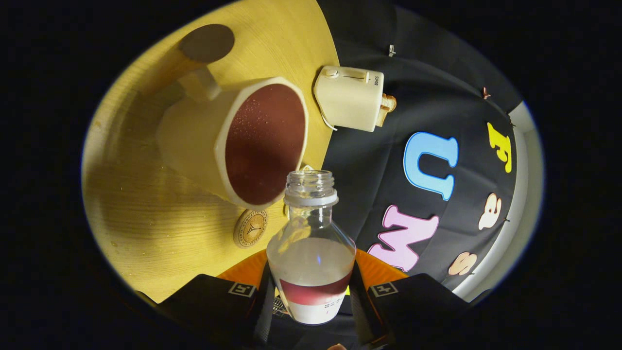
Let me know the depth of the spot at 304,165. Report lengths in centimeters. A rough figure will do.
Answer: 44 cm
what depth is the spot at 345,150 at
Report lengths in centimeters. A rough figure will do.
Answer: 67 cm
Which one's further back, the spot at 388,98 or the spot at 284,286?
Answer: the spot at 388,98
